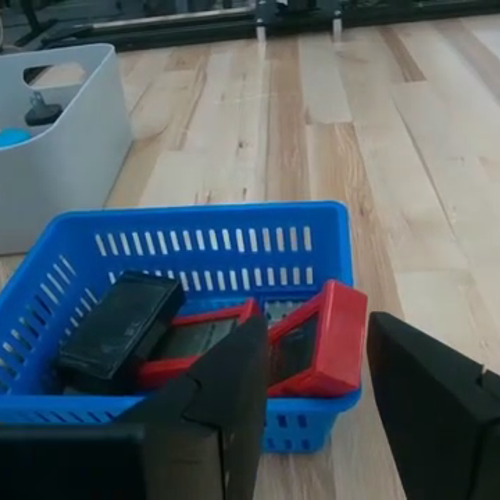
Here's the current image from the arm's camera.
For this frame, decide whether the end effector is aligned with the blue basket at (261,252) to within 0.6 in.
No
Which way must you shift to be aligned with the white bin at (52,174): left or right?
Left
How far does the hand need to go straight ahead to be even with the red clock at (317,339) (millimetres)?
31 mm
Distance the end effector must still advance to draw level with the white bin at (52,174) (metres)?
0.179 m
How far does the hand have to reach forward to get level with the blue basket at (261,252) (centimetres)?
12.7 cm
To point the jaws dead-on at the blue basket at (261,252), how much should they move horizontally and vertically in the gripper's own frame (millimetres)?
Left: 21 mm; down: 24 mm
